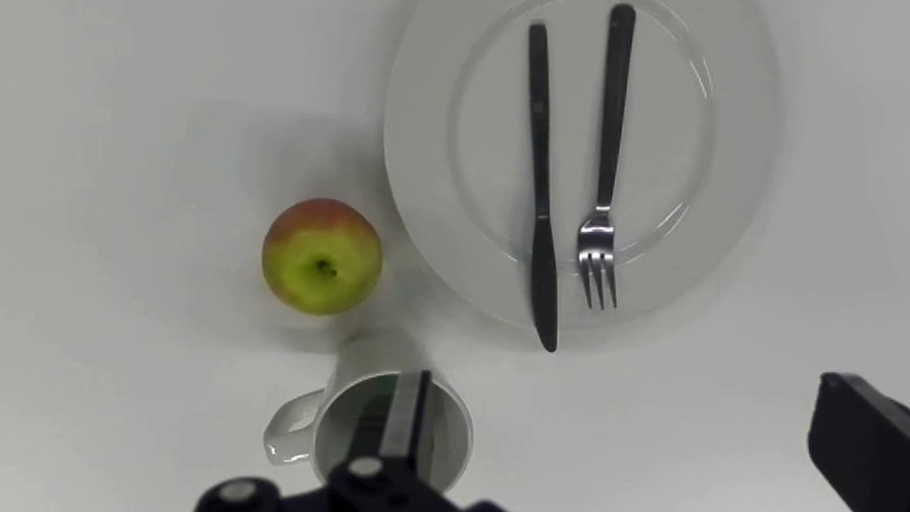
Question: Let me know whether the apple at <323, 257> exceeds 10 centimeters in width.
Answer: No

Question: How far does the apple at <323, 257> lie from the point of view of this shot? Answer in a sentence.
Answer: The apple at <323, 257> is at a depth of 39.8 centimeters.

